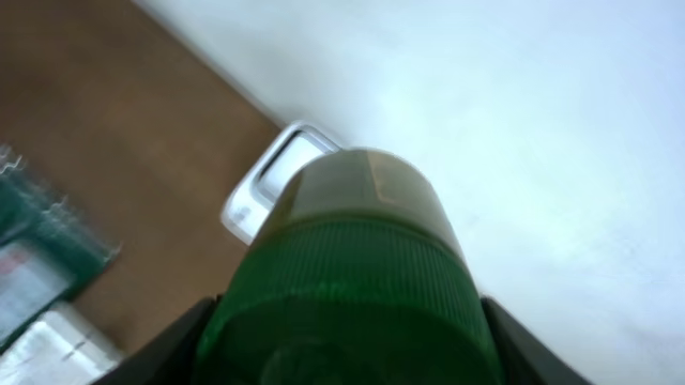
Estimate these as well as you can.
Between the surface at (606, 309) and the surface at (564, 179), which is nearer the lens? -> surface at (564, 179)
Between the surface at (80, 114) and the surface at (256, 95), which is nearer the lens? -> surface at (80, 114)
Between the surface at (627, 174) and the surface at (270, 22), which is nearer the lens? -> surface at (627, 174)
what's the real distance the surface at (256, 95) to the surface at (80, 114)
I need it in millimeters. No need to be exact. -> 195
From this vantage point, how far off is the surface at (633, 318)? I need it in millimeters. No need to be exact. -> 347
